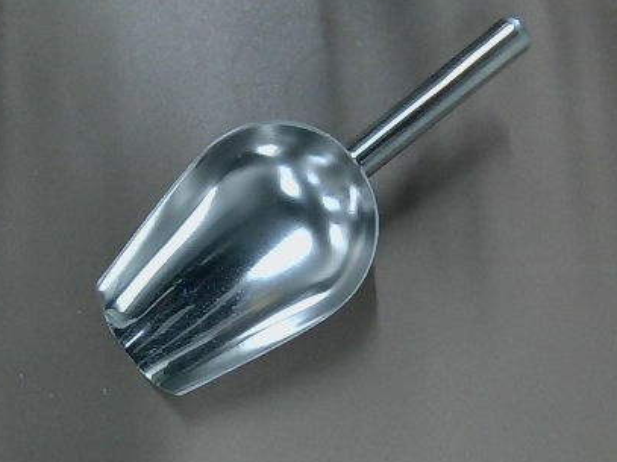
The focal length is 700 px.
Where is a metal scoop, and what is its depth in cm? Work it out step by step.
Location: (240, 270)
Edges: (257, 124), (376, 243)
Span in pixels = sqrt((376 - 257)^2 + (243 - 124)^2) = 168 px
Real span: about 7.7 cm
Depth = focal length * real span / span in pixels = 700 * 7.7 / 168 = 32.1 cm
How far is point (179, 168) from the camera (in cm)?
36.2
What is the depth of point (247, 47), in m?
0.36
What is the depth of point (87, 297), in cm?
35.8
